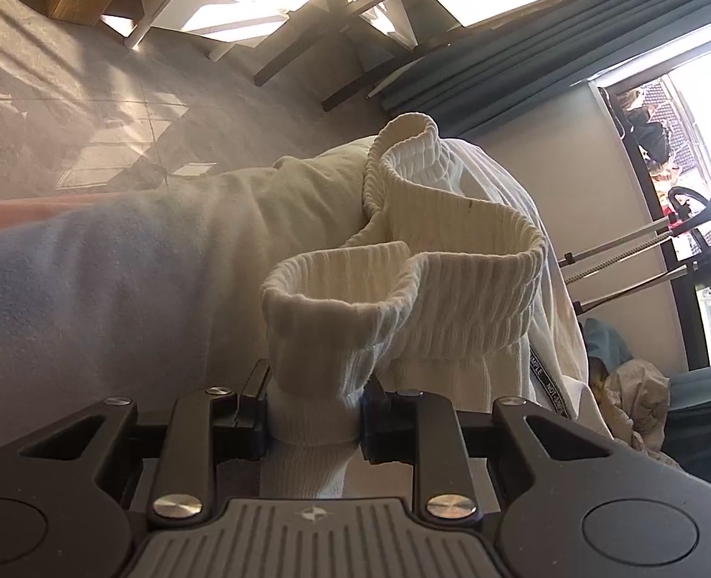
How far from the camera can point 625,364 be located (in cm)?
140.4

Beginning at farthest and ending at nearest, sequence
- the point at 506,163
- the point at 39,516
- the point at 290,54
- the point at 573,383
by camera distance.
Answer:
the point at 506,163, the point at 290,54, the point at 573,383, the point at 39,516

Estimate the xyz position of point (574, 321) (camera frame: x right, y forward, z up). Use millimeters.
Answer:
(306, 600, -48)

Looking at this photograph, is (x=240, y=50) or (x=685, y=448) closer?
(x=240, y=50)

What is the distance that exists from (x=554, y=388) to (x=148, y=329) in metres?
0.336

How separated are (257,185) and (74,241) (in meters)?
0.103

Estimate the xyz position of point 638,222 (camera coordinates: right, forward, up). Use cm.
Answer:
(107.3, 151.0, 23.0)

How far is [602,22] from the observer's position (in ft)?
4.344

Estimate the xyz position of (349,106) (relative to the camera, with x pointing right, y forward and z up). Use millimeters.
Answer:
(-14, 1655, 682)

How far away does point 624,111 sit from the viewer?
1571 millimetres

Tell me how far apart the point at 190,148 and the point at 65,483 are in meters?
1.090

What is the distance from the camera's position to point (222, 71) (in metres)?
1.181

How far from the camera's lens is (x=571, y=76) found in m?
1.440

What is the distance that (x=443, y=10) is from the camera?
4.732ft

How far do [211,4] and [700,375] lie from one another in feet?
6.520

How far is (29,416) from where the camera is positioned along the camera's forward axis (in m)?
0.107

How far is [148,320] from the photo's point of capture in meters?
0.147

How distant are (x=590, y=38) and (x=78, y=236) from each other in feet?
5.890

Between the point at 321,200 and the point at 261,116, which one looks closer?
the point at 321,200

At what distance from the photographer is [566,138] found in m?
1.604

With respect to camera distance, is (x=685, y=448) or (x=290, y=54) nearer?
(x=290, y=54)

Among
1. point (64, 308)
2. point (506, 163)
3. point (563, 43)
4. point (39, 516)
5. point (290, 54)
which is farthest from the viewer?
point (506, 163)

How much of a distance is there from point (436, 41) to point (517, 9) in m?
0.279
